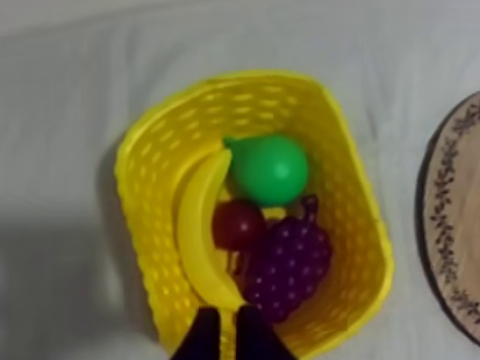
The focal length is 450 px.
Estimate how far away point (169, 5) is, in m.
0.493
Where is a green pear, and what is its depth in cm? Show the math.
Pixel: (270, 168)
Edges: (231, 175), (308, 166)
Span in the image = √((308 − 231)² + (175 − 166)²) = 78 px
Physical span ≈ 7.2 cm
Depth = focal length × physical span ÷ span in the image = 450 × 7.2 ÷ 78 = 41.5 cm
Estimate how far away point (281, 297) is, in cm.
37.9
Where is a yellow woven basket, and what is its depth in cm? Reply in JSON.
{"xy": [337, 134], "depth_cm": 35.3}
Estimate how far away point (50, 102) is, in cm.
48.0
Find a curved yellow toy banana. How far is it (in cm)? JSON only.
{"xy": [205, 232], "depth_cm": 41.4}
